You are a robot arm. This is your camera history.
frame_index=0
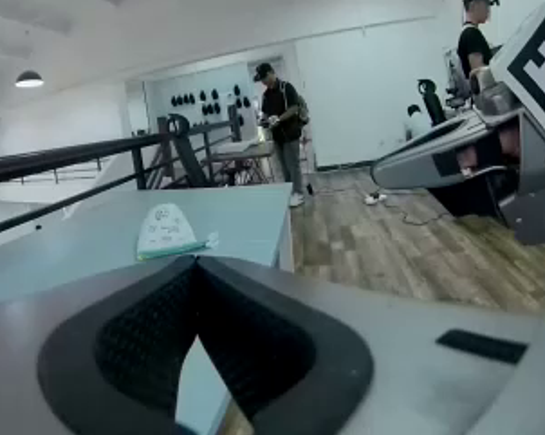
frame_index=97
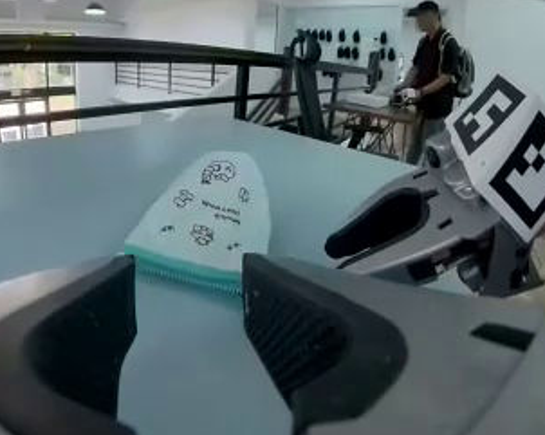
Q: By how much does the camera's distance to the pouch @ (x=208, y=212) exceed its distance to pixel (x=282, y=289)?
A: approximately 0.20 metres
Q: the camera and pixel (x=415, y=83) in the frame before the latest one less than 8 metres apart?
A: yes
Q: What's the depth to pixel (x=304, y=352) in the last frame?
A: approximately 0.09 metres
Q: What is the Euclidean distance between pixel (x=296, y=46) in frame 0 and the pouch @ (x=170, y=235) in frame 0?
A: approximately 4.53 metres
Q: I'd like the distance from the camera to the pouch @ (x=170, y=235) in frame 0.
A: approximately 0.68 metres
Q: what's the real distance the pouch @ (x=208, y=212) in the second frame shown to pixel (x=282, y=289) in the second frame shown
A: approximately 0.21 metres
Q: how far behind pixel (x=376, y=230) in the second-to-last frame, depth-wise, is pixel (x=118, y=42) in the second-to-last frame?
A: approximately 1.38 metres
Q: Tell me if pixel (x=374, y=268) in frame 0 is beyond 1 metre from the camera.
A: yes
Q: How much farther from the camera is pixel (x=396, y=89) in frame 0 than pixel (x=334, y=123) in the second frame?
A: 1.68 metres
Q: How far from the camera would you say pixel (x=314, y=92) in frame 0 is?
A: approximately 4.38 metres
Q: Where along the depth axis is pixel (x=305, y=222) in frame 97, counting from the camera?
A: approximately 0.40 metres
